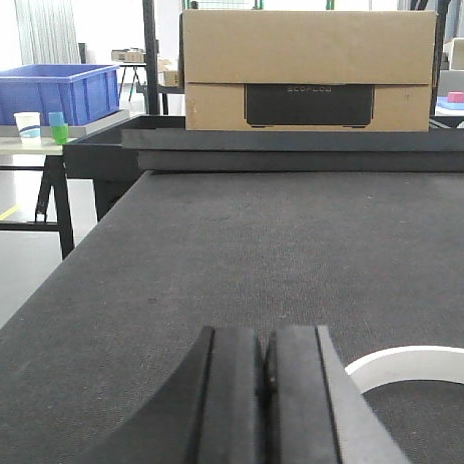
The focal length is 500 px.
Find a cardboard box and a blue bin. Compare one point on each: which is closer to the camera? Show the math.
Cardboard box: at (306, 70), depth ≈ 91.0 cm
Blue bin: at (46, 92), depth ≈ 143.6 cm
Depths: 91.0 < 143.6
Closer: cardboard box
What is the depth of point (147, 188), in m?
0.859
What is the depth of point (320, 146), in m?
0.923
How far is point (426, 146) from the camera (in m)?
0.926
